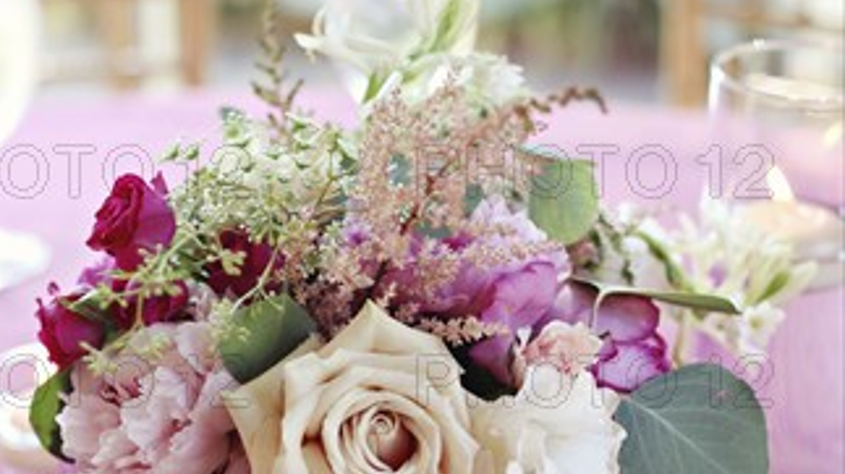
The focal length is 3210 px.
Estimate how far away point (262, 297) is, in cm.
104.1
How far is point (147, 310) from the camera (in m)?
1.047
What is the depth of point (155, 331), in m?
1.034
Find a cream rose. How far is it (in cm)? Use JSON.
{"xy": [372, 456], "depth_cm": 100.1}
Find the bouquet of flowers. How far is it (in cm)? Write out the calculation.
Position in the image: (378, 373)
Opposite edges: (53, 451), (786, 278)
Apparent span = sqrt((786 - 53)^2 + (451 - 278)^2) = 753 px
True span: about 24.5 cm
Distance from the camera = focal length * true span / apparent span = 3210 * 24.5 / 753 = 104.4 cm
